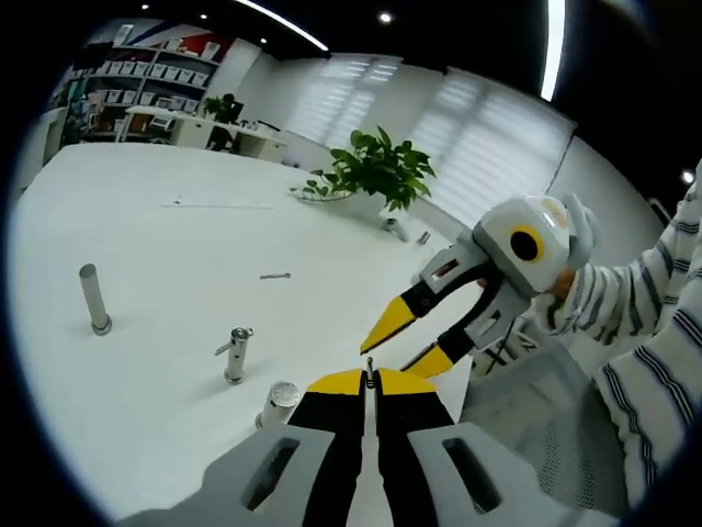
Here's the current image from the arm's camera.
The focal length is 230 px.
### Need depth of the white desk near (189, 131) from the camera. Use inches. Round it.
I'd say 65 inches.

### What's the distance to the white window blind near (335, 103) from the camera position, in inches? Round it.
Roughly 111 inches from the viewpoint.

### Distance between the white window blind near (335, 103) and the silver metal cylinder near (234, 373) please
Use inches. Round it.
About 145 inches, straight-line.

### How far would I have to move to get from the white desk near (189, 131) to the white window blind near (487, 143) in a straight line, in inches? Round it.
Close to 128 inches.

